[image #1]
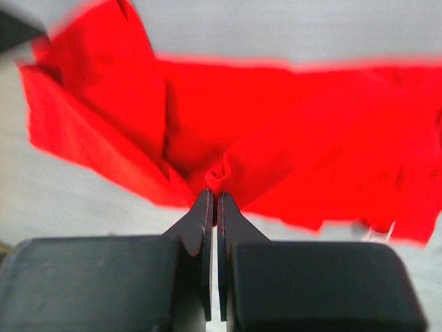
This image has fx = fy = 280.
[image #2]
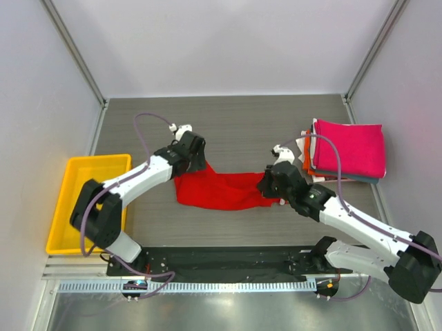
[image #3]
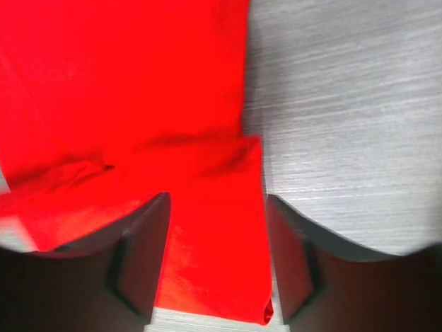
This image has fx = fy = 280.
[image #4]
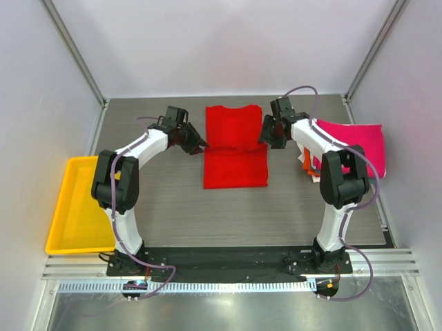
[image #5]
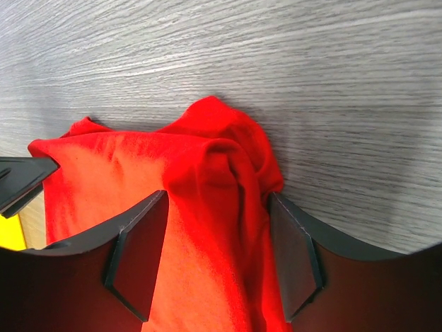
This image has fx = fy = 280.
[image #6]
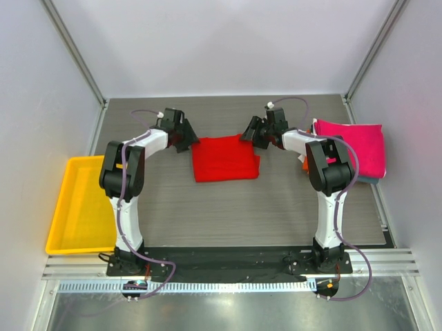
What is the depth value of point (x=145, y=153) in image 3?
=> The depth is 21.4 cm.
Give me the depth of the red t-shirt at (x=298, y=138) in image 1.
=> The depth is 22.3 cm.
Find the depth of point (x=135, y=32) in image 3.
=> 18.5 cm or so.
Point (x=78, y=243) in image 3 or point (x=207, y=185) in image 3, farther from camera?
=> That would be point (x=207, y=185) in image 3.
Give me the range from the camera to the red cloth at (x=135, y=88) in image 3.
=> About 20.0 cm from the camera.
